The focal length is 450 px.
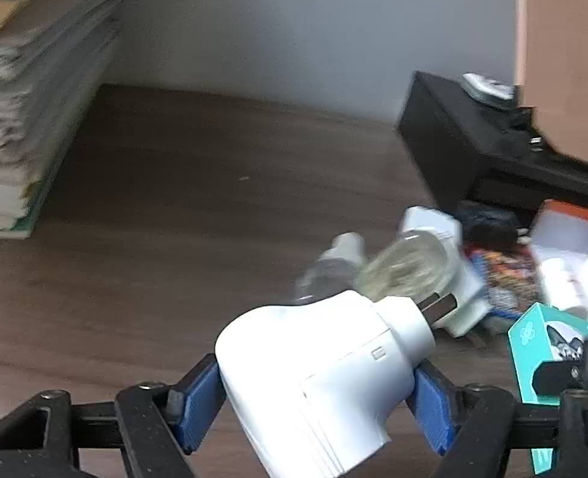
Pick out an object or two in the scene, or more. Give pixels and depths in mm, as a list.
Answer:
- white plug-in adapter [318,381]: 117 mm
- dark wooden worktop [173,210]: 319 mm

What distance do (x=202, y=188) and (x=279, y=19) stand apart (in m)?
0.24

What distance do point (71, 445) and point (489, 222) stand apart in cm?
31.1

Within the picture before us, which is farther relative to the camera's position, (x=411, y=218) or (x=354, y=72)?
(x=354, y=72)

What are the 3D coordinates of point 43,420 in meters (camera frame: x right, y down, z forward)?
(-0.056, 0.039, 0.083)

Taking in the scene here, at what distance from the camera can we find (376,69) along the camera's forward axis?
1.635 feet

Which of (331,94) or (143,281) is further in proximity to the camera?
(331,94)

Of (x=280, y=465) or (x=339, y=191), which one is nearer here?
(x=280, y=465)

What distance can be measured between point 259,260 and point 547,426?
0.23 metres

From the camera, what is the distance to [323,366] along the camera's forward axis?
0.393ft

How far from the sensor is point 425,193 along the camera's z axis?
0.41 m

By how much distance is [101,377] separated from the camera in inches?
8.06

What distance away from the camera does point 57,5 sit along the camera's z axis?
238mm

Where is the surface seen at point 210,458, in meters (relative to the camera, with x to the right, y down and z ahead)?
(-0.039, 0.099, 0.185)

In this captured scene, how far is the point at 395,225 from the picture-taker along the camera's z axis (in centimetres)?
36.0

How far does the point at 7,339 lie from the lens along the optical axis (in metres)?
0.21

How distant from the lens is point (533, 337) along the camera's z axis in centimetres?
22.9

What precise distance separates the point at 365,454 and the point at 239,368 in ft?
0.14
